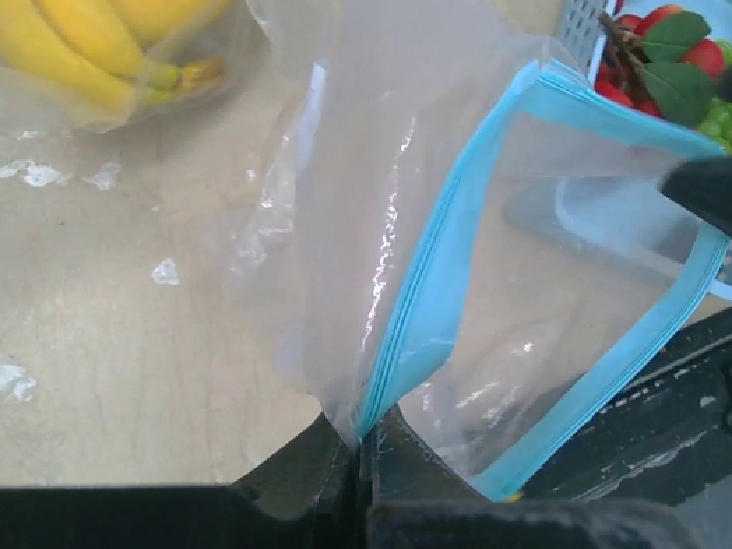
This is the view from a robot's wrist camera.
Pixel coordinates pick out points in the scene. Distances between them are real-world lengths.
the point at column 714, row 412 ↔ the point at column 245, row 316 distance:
42.6 cm.
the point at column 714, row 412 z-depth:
47.4 cm.
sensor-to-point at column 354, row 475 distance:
8.2 cm.
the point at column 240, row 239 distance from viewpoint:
36.8 cm.
